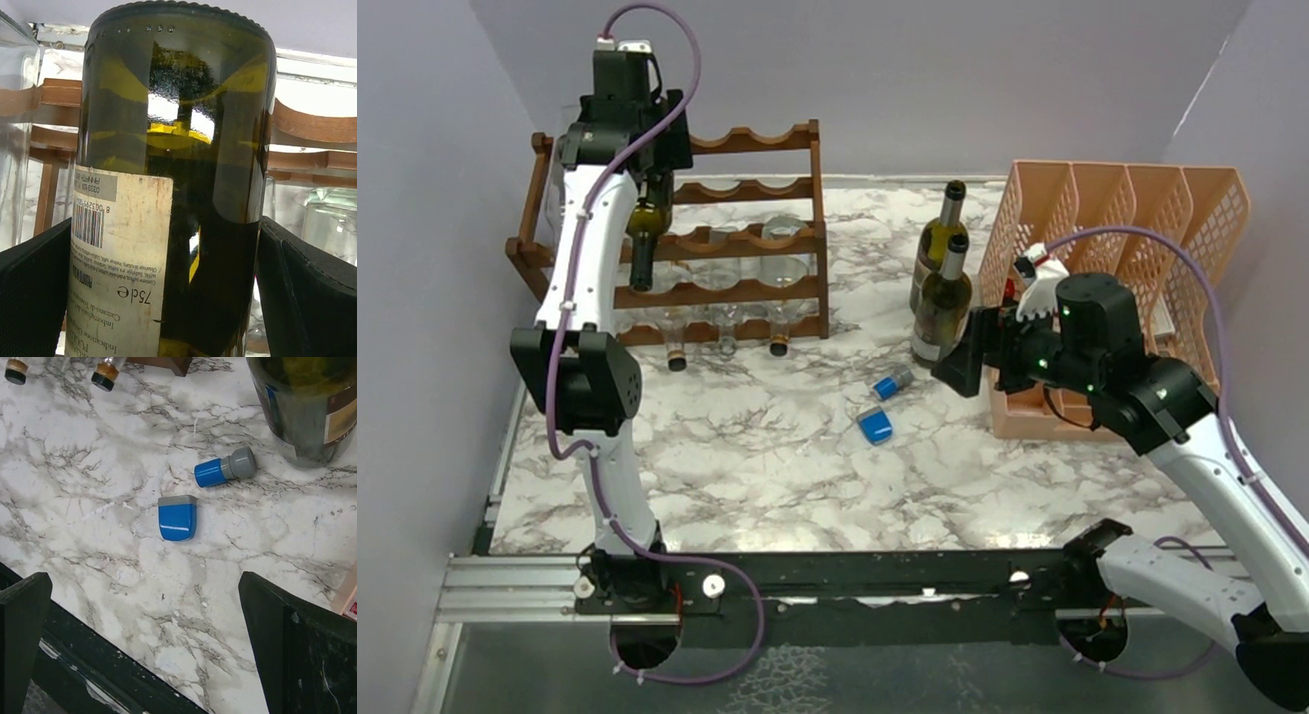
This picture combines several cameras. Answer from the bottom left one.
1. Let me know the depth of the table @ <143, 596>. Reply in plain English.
The distance between the lens and the table @ <143, 596> is 414 mm.
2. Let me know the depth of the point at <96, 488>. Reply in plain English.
The distance between the lens and the point at <96, 488> is 450 mm.
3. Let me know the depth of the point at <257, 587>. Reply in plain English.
The distance between the lens and the point at <257, 587> is 126 mm.
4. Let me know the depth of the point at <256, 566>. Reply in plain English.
The distance between the lens and the point at <256, 566> is 363 mm.
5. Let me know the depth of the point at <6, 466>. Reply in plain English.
The distance between the lens and the point at <6, 466> is 522 mm.
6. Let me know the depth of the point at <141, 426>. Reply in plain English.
The distance between the lens and the point at <141, 426> is 428 mm.
